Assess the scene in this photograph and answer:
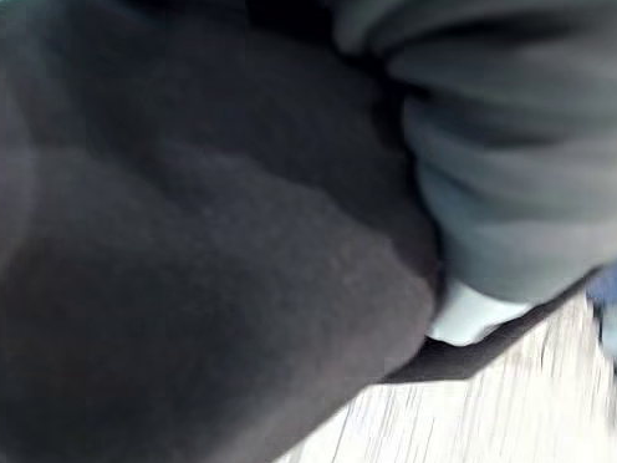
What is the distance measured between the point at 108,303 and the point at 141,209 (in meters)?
0.02

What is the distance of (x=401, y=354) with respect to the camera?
83 millimetres

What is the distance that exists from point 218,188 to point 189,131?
0.01 m

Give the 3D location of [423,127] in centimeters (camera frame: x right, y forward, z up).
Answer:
(2.0, 6.3, 1.8)

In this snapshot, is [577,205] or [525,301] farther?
[525,301]

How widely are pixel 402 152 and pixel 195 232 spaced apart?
0.04 meters

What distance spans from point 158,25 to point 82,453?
0.07 m

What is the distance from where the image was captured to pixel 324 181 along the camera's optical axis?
7.3 centimetres

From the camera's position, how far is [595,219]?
6.0 cm

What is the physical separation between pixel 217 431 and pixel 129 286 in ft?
0.10

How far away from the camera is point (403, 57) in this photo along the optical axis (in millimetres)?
57

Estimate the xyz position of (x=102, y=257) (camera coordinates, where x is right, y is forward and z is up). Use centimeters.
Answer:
(-3.7, 7.0, -0.5)

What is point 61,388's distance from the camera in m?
0.07

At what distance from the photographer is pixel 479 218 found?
6.7 cm

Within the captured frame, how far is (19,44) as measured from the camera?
72 millimetres

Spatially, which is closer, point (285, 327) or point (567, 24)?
point (567, 24)

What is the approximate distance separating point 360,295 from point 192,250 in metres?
0.03

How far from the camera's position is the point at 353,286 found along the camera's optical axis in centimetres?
7.2

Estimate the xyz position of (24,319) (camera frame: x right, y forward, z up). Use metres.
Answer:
(-0.048, 0.068, -0.015)

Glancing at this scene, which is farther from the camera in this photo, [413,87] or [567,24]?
[413,87]

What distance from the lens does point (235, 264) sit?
0.07 meters
